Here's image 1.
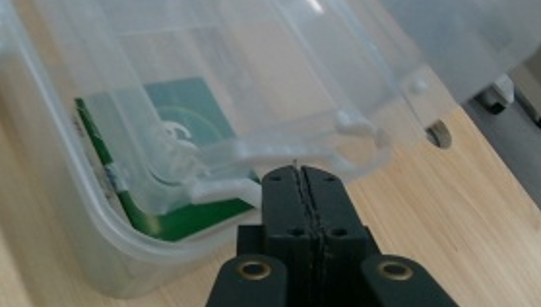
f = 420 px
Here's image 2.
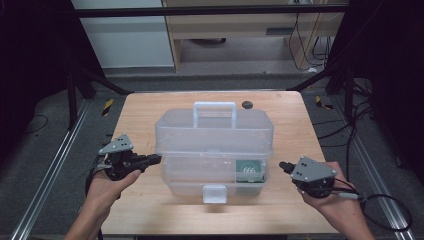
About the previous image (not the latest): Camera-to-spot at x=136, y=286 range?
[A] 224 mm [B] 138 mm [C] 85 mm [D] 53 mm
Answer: A
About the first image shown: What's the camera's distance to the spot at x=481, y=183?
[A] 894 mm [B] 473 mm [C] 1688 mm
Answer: B
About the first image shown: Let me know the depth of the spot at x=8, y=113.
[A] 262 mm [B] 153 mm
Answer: A
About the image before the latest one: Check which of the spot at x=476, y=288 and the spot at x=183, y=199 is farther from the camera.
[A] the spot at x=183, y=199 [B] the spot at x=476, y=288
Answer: B
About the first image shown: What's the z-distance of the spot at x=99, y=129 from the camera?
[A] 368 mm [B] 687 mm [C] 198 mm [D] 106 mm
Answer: C
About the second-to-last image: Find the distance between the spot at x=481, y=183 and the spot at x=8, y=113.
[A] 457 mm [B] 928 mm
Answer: A
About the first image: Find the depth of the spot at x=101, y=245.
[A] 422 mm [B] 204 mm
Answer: B
